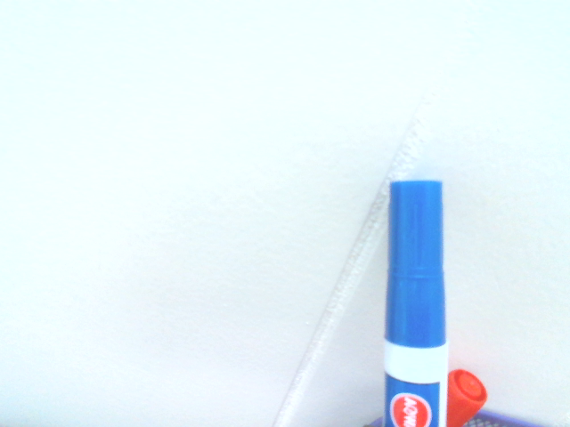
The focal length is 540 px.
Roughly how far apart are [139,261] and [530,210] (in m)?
0.131

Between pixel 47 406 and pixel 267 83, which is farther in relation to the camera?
pixel 47 406

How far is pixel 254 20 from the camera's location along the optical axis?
0.141 metres

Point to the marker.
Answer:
(415,293)

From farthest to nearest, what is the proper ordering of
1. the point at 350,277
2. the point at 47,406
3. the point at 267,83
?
the point at 47,406, the point at 350,277, the point at 267,83

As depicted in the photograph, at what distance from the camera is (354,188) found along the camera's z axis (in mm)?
166

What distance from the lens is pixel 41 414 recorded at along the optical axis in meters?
0.256

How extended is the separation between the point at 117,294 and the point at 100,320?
0.018 metres

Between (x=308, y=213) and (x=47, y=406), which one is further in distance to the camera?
(x=47, y=406)

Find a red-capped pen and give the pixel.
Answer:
(464, 396)

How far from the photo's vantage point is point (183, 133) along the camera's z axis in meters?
0.162

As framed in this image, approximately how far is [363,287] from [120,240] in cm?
8.6

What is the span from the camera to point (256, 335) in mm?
209

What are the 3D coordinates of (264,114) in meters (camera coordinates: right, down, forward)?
(-0.006, -0.027, 0.156)

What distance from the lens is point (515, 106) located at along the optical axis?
0.147 meters

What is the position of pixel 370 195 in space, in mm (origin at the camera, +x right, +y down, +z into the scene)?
(26, -4, 167)

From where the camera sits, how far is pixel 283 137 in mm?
159

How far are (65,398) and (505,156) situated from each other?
0.212 metres

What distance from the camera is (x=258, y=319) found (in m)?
0.204
